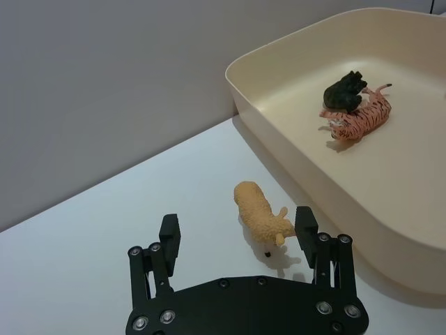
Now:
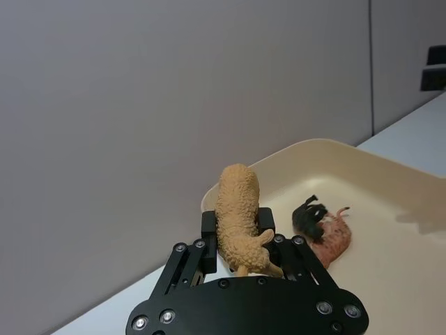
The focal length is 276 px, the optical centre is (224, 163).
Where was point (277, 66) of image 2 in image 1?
out of view
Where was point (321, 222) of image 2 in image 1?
[359, 95]
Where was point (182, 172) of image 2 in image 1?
[207, 31]
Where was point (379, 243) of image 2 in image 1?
[422, 120]
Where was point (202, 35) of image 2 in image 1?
out of view
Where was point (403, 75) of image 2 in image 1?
out of view
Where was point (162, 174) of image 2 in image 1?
[185, 29]
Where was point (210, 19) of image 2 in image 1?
out of view
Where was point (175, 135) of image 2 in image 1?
out of view
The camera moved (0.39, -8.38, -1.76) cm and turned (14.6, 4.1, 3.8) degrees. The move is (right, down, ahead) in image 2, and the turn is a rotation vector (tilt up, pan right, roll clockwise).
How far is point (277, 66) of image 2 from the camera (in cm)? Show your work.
In image 1: out of view, so can't triangulate
Estimated depth: about 40.7 cm
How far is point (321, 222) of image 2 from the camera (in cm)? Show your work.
In image 1: (359, 95)
Lens distortion: small
Corrected for the turn = (359, 95) rotated by (-14.6, -4.1, -3.8) degrees = (329, 160)
Disparity in y = 160 - 222 = -62 px
Pixels from centre = 160 - 163 = -3 px
Depth = (focal length * move down - pixels from centre * move ahead) / disparity = (276 * (-8.38) - (-3) * (-1.76)) / (-62) = (-2312.88 - 5.28) / (-62) = -2318.16 / (-62) = 37.4 cm
